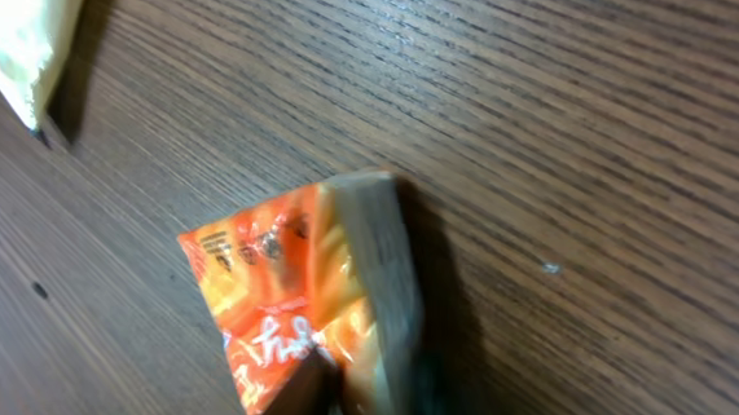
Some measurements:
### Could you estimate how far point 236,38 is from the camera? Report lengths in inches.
4.7

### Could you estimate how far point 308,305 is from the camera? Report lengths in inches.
3.4

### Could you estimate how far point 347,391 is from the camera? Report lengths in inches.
3.1

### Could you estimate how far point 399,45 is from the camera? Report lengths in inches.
3.8

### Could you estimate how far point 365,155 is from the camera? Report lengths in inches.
4.1

